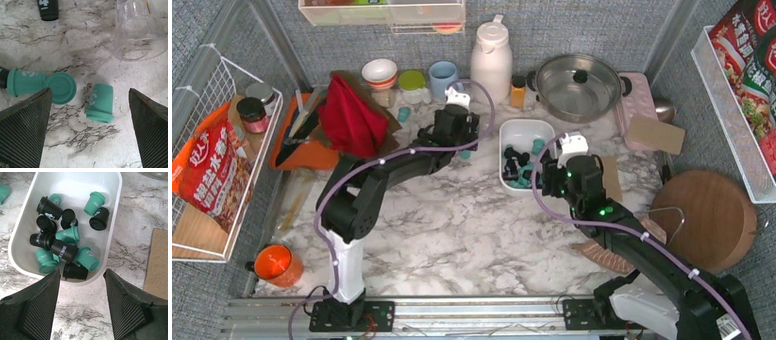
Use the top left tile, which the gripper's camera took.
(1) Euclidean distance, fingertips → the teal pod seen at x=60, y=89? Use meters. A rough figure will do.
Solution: roughly 0.04 meters
